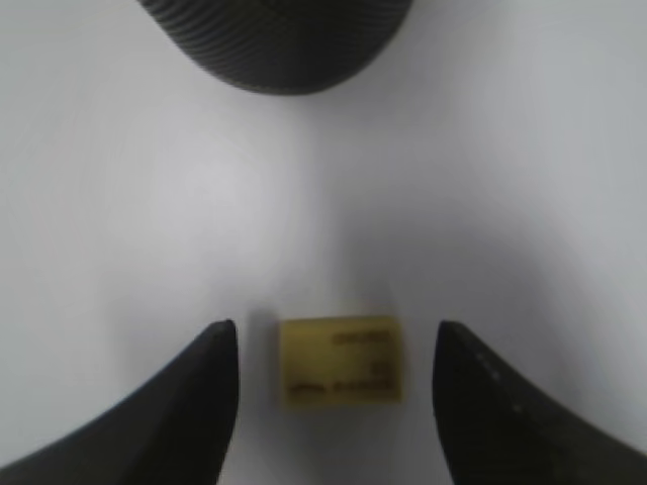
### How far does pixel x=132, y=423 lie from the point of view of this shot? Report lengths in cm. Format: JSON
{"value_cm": 7.6}

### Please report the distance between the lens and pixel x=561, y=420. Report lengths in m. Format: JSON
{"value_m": 0.077}

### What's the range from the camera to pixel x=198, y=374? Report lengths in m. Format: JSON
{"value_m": 0.091}

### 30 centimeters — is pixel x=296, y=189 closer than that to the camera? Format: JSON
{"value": true}

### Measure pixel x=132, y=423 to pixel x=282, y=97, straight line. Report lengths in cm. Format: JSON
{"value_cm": 9.8}

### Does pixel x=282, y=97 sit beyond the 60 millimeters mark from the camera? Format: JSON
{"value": true}

